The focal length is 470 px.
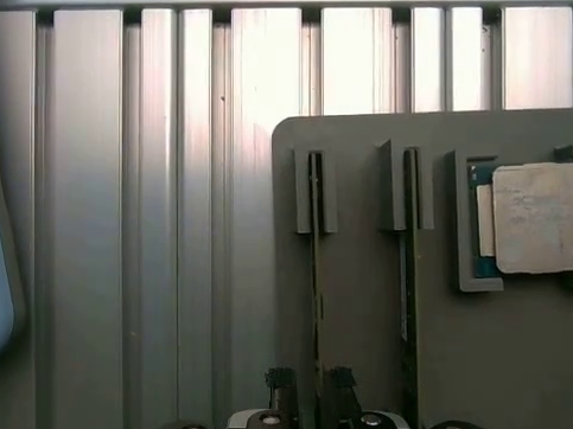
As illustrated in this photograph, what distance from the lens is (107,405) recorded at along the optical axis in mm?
202

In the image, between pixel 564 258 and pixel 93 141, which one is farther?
pixel 93 141

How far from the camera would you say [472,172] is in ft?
0.619

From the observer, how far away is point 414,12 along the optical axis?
0.685 ft

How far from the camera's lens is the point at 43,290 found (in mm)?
203

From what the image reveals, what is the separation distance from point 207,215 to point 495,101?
13.7 centimetres

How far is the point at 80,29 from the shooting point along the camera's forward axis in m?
0.208

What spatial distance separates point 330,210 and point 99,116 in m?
0.112

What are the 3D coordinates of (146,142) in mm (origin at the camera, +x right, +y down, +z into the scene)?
(-62, -32, 207)

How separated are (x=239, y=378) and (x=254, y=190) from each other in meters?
0.083

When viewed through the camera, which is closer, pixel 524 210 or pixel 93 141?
pixel 524 210

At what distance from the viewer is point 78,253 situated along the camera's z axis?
20.4cm

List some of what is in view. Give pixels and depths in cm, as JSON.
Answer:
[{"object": "square silver processor chip", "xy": [543, 221], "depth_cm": 18.5}, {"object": "ribbed metal table", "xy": [133, 232], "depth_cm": 20.6}, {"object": "ram", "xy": [316, 292], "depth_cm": 17.5}, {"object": "grey holder", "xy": [371, 326], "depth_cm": 19.7}]

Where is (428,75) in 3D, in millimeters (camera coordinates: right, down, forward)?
(63, -62, 209)

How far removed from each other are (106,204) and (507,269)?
170 millimetres

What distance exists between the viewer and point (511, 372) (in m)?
0.197

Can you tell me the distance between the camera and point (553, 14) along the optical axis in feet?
0.686
